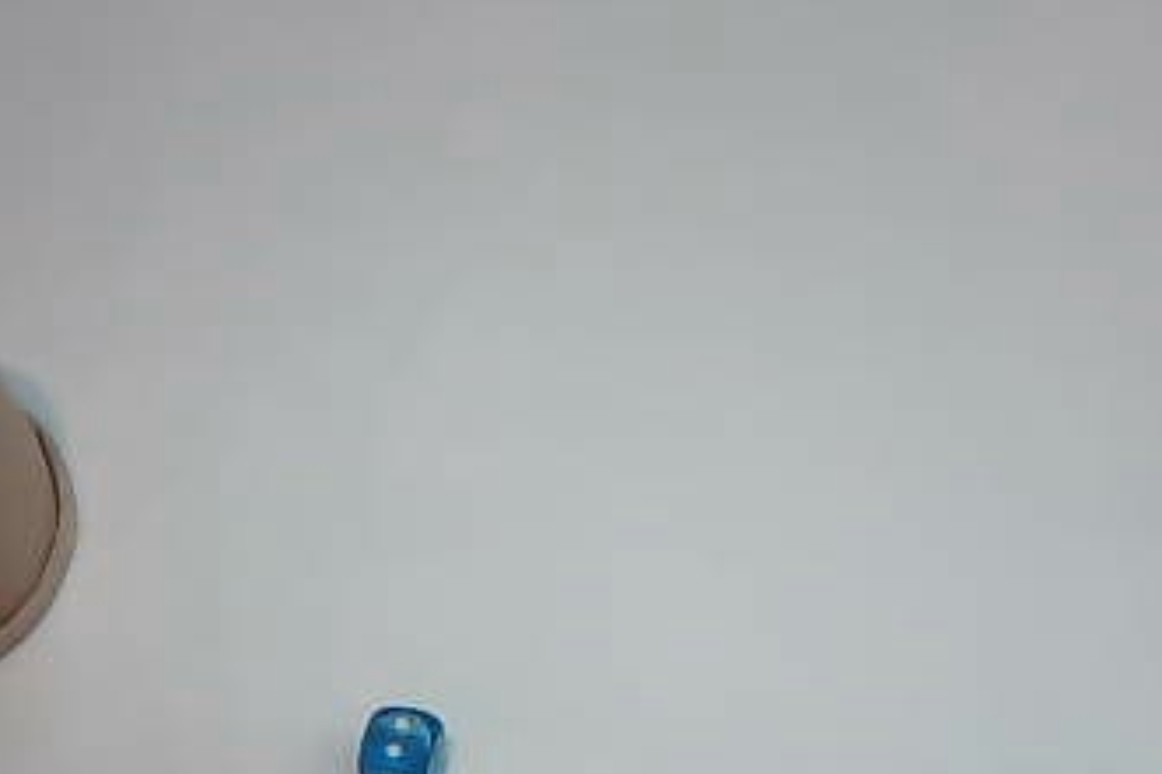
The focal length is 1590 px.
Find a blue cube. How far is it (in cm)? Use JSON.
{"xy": [400, 747], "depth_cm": 25.1}
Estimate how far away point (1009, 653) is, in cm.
28.4
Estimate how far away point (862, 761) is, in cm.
27.1
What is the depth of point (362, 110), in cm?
34.5
